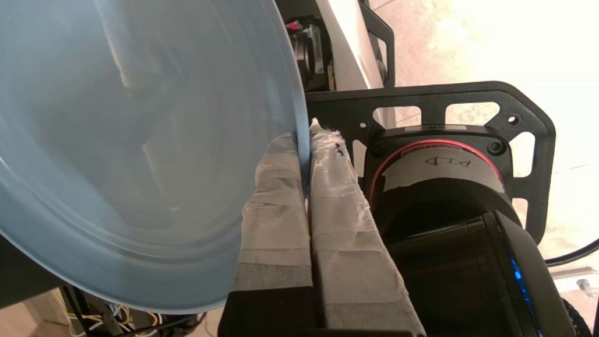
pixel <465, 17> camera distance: 0.972 m
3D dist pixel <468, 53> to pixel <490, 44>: 0.054 m
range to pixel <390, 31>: 0.840 m
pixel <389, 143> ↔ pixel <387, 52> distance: 0.670 m
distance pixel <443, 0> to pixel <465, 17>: 0.072 m
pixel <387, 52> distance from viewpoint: 0.851 m
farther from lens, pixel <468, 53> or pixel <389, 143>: Pixel <468, 53>
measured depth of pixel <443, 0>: 0.963 m
